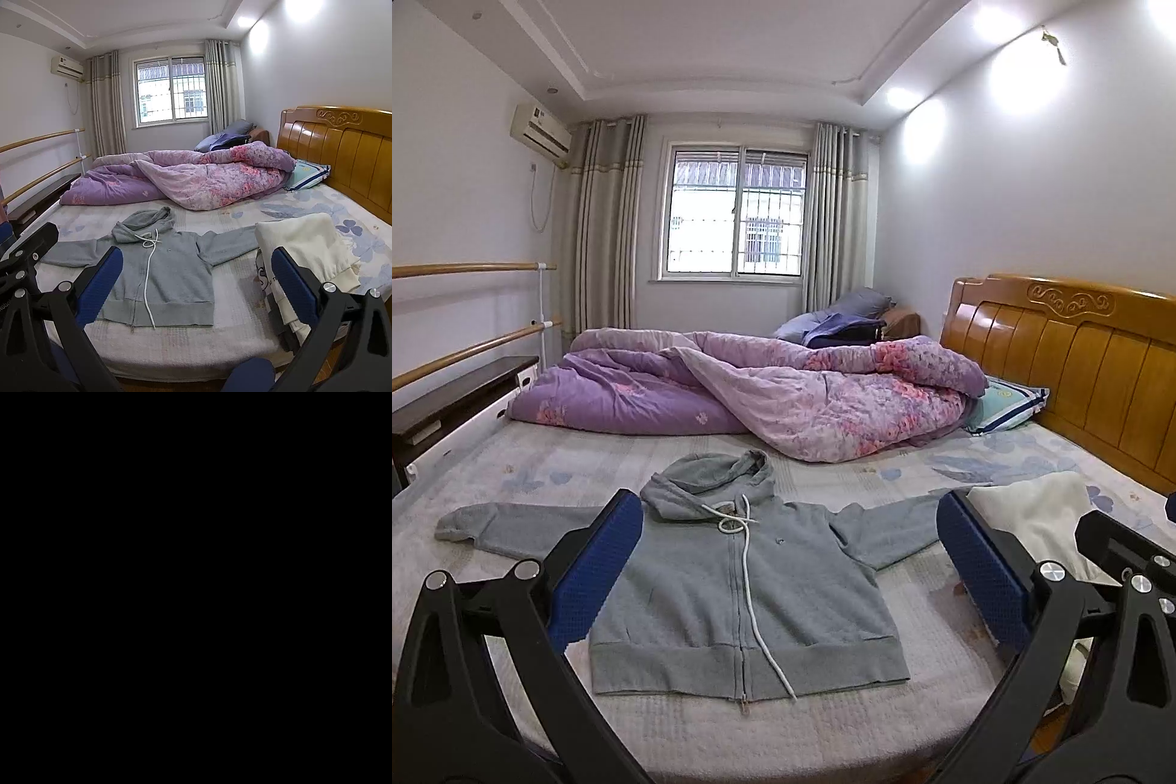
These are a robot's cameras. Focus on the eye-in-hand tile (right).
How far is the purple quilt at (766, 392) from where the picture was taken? 110.3cm
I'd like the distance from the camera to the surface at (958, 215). 201.9cm
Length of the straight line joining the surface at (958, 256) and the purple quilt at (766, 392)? 174.3cm
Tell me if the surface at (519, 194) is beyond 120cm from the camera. yes
